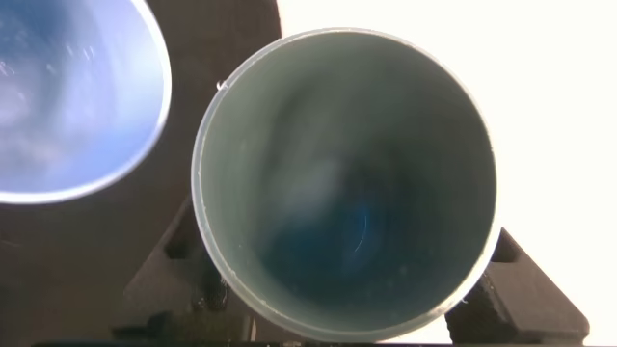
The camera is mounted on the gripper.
How far is the light blue cup at (67, 96) located from pixel (491, 161)?
around 7.0 in

Find the depth of the light blue cup at (67, 96).
around 5.9 in

If you measured straight from pixel (161, 224) to pixel (545, 117) with a ruler, what would you get?
around 15.3 in

